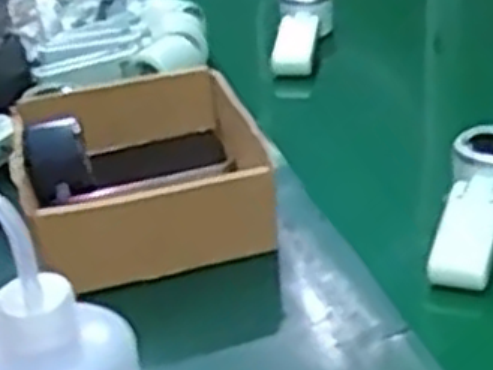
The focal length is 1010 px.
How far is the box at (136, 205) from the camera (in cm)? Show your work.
Edge pixels: (19, 205), (269, 151)
Physical span ≈ 20.1 cm
Span in pixels = √((269 - 19)² + (205 - 151)²) = 256 px
Depth = focal length · physical span / span in pixels = 1010 · 20.1 / 256 = 79.3 cm
